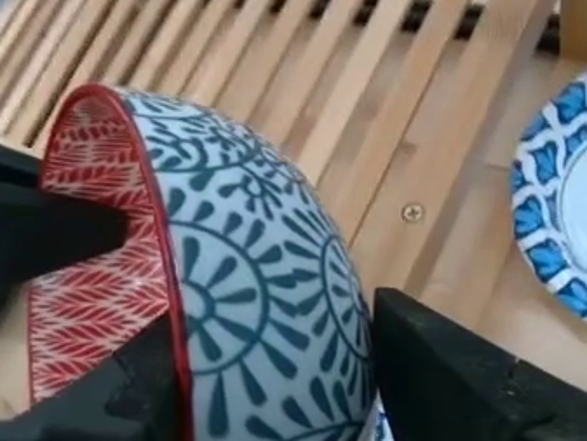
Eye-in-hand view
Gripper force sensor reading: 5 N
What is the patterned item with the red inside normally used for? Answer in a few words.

Holding food

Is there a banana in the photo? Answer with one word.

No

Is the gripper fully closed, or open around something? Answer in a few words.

Open around something

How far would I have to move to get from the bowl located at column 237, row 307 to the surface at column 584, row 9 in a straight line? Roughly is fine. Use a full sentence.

The real-world distance between the bowl located at column 237, row 307 and the surface at column 584, row 9 is approximately 36 centimetres.

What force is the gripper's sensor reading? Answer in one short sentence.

The gripper force sensor reads 5 N.

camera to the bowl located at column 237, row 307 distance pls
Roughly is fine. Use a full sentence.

The bowl located at column 237, row 307 lies at roughly 8 centimetres from the camera.

